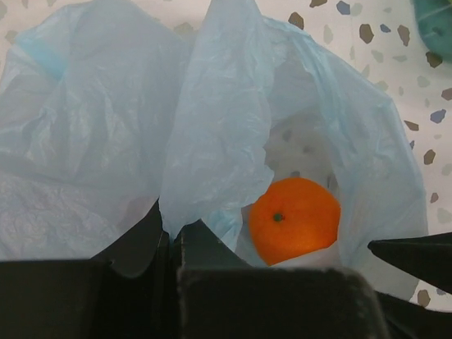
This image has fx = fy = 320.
Q: Say the depth of the orange fruit at column 294, row 217. Report lengths in centimetres.
A: 23.6
Q: The orange fruit at column 294, row 217: how wide (centimetres)?
A: 7.1
